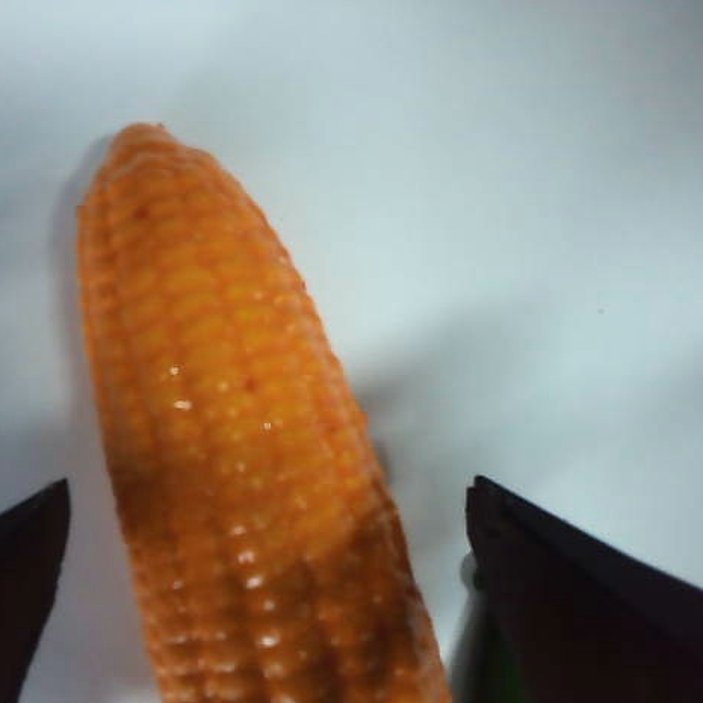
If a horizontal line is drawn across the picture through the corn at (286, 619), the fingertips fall above it.
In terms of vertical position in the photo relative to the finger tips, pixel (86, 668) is further down.
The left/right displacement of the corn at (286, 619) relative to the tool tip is 3 millimeters to the right.
